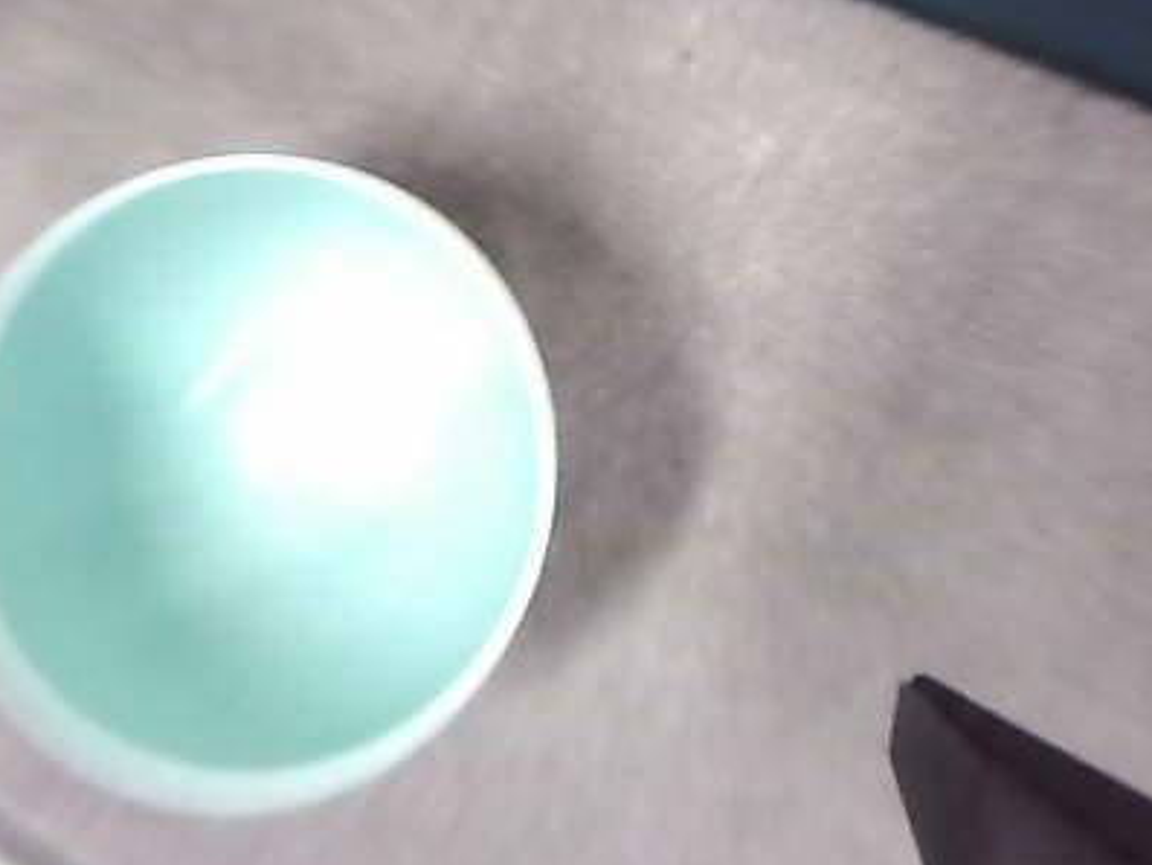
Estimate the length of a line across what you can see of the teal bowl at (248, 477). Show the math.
Real size ≈ 12.1 cm
Opposite edges: (240, 155), (240, 814)
Apparent size = 814 − 155 = 659 px
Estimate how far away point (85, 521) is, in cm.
27.9
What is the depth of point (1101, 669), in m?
0.251
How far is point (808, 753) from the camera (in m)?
0.263
